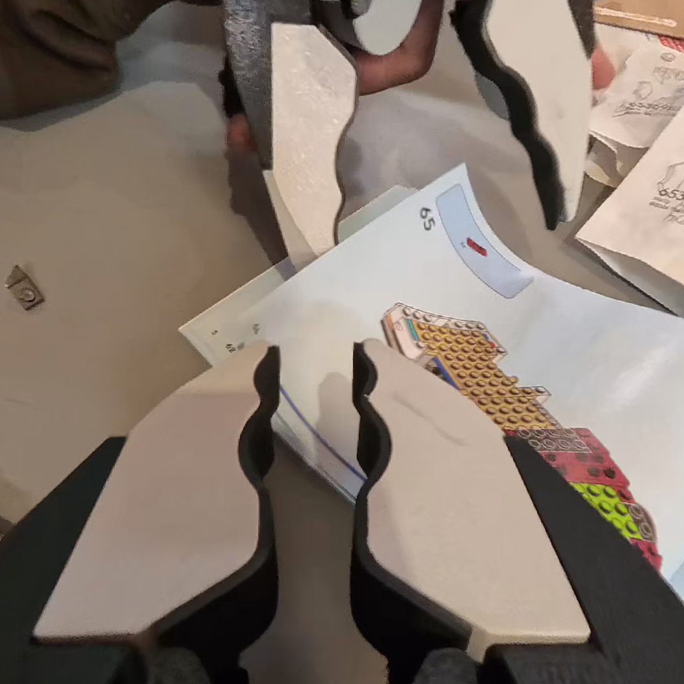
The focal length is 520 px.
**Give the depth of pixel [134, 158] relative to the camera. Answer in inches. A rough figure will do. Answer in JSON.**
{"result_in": 10}

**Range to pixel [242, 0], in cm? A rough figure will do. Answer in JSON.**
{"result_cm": 16}

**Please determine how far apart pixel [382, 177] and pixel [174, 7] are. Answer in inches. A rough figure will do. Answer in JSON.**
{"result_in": 7}

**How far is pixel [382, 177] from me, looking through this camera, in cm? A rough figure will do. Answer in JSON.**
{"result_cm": 26}

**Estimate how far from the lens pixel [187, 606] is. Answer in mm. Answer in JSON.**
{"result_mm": 63}

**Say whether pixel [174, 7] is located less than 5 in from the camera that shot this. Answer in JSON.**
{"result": false}

